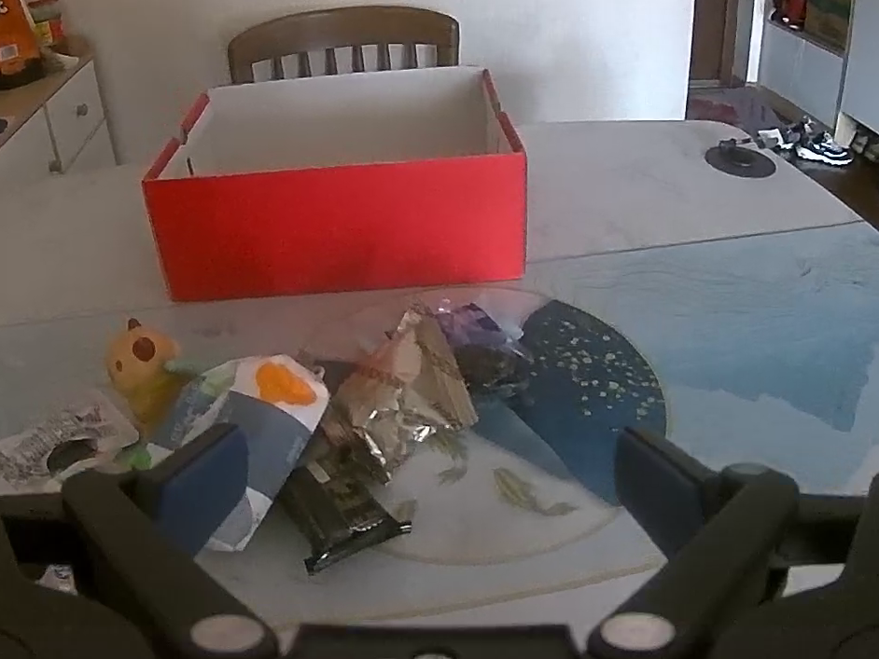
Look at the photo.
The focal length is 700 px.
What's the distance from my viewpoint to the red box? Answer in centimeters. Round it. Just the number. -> 47
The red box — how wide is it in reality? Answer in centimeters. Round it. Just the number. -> 27
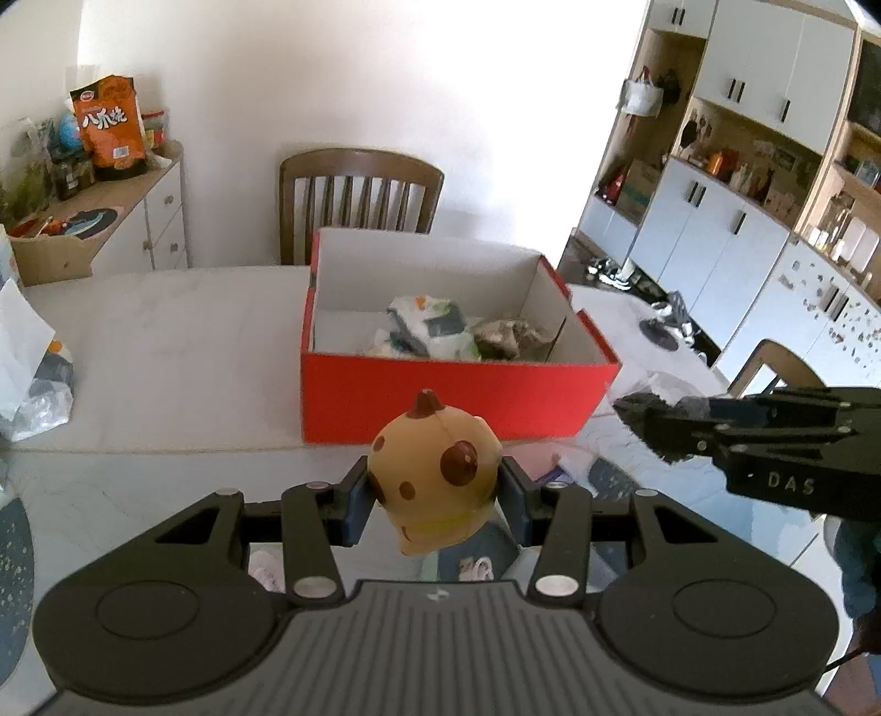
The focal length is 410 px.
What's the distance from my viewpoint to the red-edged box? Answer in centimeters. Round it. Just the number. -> 31
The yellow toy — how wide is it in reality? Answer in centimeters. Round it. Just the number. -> 4
